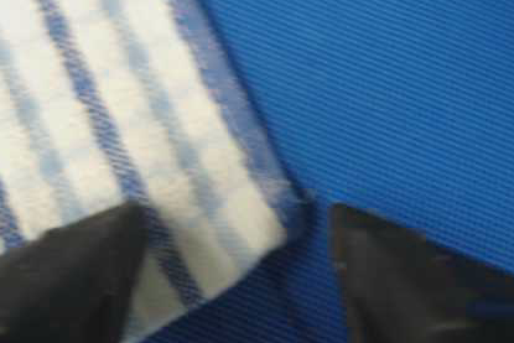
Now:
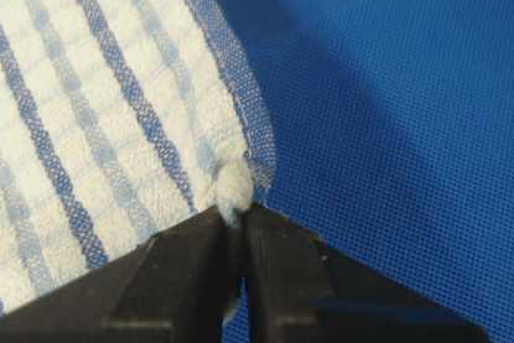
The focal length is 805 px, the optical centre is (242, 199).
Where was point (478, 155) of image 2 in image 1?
[505, 34]
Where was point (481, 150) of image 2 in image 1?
[508, 28]
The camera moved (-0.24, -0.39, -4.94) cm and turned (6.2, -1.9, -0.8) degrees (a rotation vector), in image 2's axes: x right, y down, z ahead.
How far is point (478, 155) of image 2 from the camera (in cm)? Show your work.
In image 1: (505, 34)
Lens distortion: small
Corrected for the turn = (505, 34) rotated by (-6.2, 1.9, 0.8) degrees = (532, 126)
Shift in x = 532 − 478 = 54 px
Pixels from centre = 532 − 242 = 290 px
Depth = (focal length × move right − pixels from centre × move ahead) ÷ shift = (805 × (-0.24) − 290 × (-4.94)) ÷ 54 = (-193.2 − (-1432.6)) ÷ 54 = 1239.4 ÷ 54 = 23.0 cm
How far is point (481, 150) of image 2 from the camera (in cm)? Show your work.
In image 1: (508, 28)
Lens distortion: small
Corrected for the turn = (508, 28) rotated by (-6.2, 1.9, 0.8) degrees = (535, 120)
Shift in x = 535 − 481 = 54 px
Pixels from centre = 535 − 242 = 293 px
Depth = (focal length × move right − pixels from centre × move ahead) ÷ shift = (805 × (-0.24) − 293 × (-4.94)) ÷ 54 = (-193.2 − (-1447.42)) ÷ 54 = 1254.22 ÷ 54 = 23.2 cm
